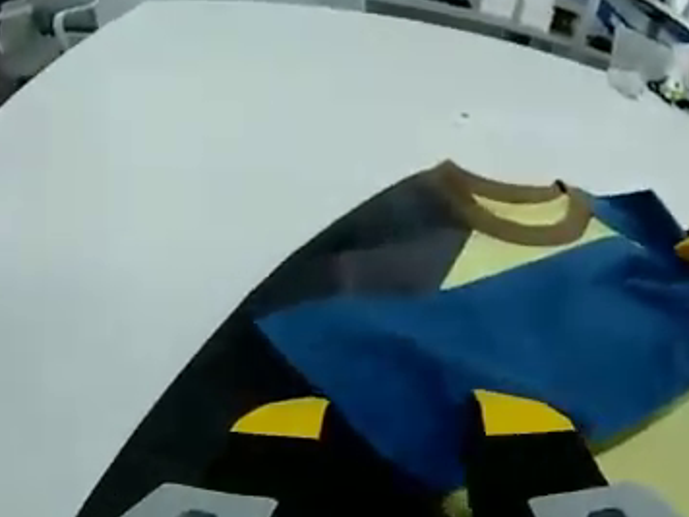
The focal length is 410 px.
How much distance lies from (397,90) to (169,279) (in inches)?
13.27

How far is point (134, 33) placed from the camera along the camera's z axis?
0.481 meters

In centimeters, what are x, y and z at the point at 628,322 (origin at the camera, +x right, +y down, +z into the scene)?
(15.6, 4.0, 18.8)

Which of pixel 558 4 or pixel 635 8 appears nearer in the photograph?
pixel 558 4

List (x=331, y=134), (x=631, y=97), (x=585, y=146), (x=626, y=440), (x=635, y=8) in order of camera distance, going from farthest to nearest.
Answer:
(x=635, y=8) → (x=631, y=97) → (x=585, y=146) → (x=331, y=134) → (x=626, y=440)

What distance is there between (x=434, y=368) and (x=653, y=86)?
4.858 feet

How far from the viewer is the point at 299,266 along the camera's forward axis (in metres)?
0.188

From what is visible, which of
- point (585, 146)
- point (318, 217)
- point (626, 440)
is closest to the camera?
point (626, 440)

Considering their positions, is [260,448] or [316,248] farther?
[316,248]

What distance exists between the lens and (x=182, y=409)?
0.133 meters

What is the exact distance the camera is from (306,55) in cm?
47.4

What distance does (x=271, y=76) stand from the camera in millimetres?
396

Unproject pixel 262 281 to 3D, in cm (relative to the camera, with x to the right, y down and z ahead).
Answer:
(-3.6, 1.0, 17.8)

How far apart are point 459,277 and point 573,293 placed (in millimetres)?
66

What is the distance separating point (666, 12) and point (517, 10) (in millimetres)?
1350

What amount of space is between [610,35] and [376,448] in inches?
150.36

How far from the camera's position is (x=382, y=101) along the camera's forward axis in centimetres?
38.5

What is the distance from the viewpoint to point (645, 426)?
142 millimetres

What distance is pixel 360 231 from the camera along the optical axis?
21.3cm

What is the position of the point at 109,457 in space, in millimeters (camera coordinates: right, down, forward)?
(-86, 72, 117)

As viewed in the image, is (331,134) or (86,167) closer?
(86,167)

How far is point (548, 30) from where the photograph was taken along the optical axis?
2.005m

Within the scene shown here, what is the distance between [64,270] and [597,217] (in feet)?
1.157
